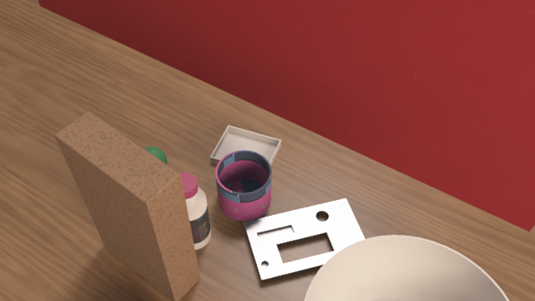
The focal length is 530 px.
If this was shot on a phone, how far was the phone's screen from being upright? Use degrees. 49
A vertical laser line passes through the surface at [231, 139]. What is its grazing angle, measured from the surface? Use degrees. 90
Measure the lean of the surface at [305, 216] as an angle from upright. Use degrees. 90
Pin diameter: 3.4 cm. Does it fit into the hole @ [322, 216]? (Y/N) N.
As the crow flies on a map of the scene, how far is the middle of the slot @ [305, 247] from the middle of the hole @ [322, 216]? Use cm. 5.5
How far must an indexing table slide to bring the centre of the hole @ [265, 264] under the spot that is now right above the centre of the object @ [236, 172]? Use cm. 11.4
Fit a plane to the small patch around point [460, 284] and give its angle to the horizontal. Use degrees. 68
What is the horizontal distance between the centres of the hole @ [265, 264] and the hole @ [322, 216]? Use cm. 10.7
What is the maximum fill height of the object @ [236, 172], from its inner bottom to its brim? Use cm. 6.0
